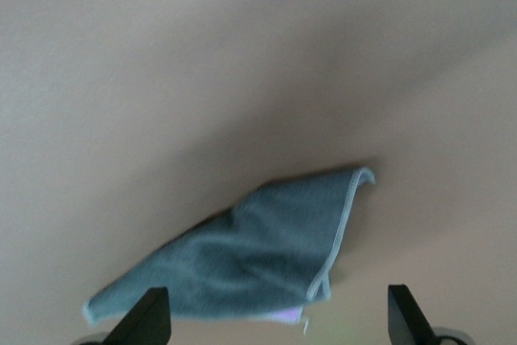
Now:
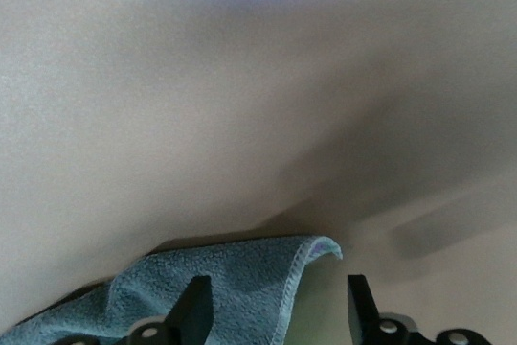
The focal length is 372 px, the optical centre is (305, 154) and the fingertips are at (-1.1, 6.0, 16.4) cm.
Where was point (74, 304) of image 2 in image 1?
[210, 224]
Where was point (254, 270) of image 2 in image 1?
[326, 191]
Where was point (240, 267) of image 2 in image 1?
[318, 190]
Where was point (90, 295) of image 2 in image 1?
[219, 218]
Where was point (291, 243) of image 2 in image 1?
[348, 173]
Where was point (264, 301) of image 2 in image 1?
[332, 210]
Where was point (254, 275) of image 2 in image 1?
[326, 195]
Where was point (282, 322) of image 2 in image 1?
[343, 222]
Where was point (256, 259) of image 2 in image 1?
[327, 185]
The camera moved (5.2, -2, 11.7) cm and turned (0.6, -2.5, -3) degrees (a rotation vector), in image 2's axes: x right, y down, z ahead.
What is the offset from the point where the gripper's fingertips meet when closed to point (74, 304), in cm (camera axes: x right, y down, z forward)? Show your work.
Match in image 1: (210, 224)
Lens distortion: small
Without the rotation = (210, 224) rotated by (-0.6, 2.5, 3) degrees = (223, 223)
Parallax in x = 223 - 74 = 149 px
Pixels from centre = 223 - 305 = -82 px
Depth = (focal length * move right - pixels from centre * move ahead) / parallax = (372 * 5.2 - (-82) * 11.7) / 149 = (1934.4 - (-959.4)) / 149 = 2893.8 / 149 = 19.4 cm
Right of the camera: about -12.2 cm
Down from the camera: about 7.9 cm
From the fingertips = (right, down, depth) - fingertips = (-12.2, 7.9, 19.4) - (-1.1, 6.0, 16.4) = (-11.1, 1.9, 3.0) cm
Between the fingers? no
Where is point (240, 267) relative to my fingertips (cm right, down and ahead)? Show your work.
Match in image 1: (318, 190)
Lens distortion: small
Without the rotation = (318, 190) rotated by (-0.6, 2.5, 3) degrees = (332, 195)
Parallax in x = 332 - 240 = 92 px
Pixels from centre = 332 - 305 = 27 px
Depth = (focal length * move right - pixels from centre * move ahead) / parallax = (372 * 5.2 - 27 * 11.7) / 92 = (1934.4 - 315.9) / 92 = 1618.5 / 92 = 17.6 cm
Right of the camera = (x - centre x) * depth / focal length = (240 - 305) * 17.6 / 372 = -3.1 cm
Down from the camera = (y - centre y) * depth / focal length = (267 - 154) * 17.6 / 372 = 5.3 cm
From the fingertips = (right, down, depth) - fingertips = (-3.1, 5.3, 17.6) - (-1.1, 6.0, 16.4) = (-2.0, -0.7, 1.2) cm
Between the fingers? maybe
